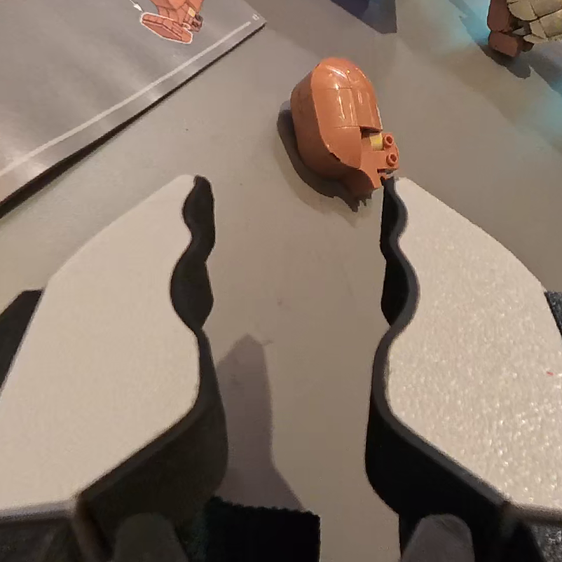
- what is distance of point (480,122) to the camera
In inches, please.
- About 13.6 inches
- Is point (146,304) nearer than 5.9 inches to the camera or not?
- Yes
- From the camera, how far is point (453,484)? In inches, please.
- About 2.6 inches
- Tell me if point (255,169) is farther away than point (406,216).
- Yes
